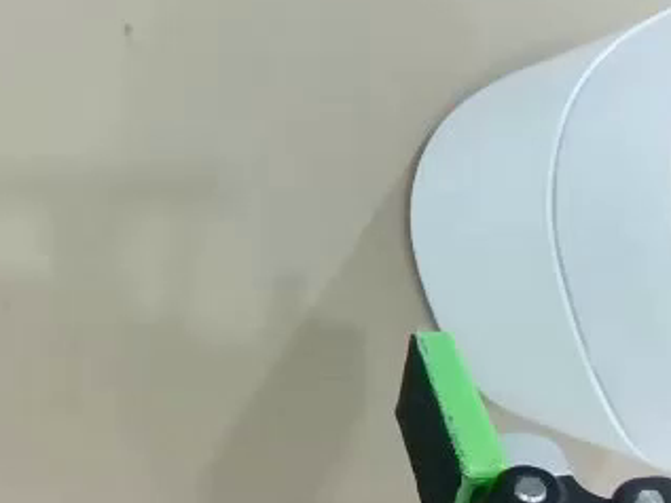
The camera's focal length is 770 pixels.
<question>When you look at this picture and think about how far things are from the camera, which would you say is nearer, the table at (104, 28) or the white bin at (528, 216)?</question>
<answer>the white bin</answer>
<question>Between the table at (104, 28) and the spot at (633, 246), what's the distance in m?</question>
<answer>0.175m</answer>
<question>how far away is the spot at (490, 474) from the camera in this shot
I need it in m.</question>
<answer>0.104m</answer>
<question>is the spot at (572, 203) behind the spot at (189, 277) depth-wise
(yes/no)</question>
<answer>no</answer>
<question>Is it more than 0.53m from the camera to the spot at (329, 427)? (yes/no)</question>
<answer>no</answer>
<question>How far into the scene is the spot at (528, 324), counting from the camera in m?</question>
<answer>0.213m</answer>
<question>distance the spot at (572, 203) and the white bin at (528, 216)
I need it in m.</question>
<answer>0.020m</answer>
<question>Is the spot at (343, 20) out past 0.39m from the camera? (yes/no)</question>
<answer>no</answer>
